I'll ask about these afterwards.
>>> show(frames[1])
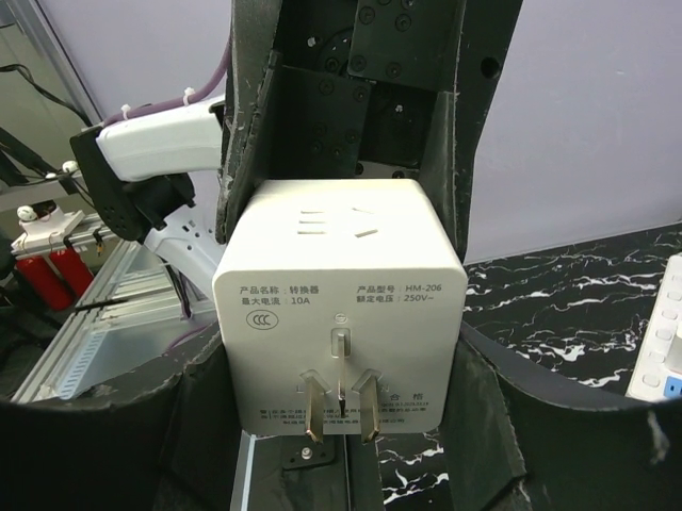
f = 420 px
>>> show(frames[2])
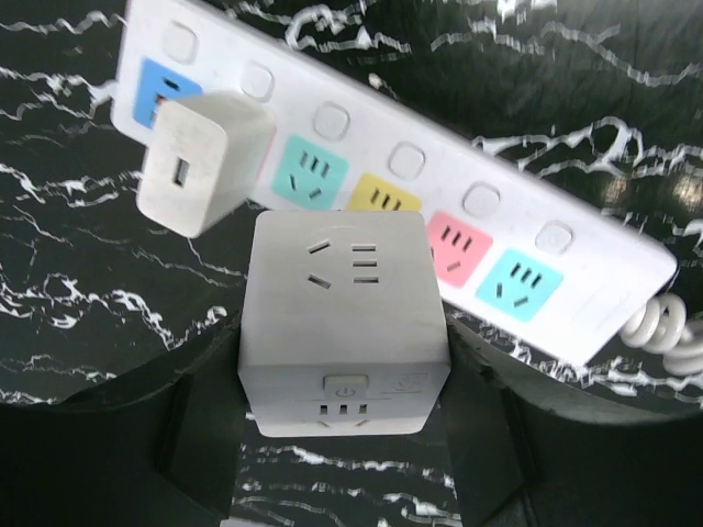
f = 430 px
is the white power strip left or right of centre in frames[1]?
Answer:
right
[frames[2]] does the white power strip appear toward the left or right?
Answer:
right
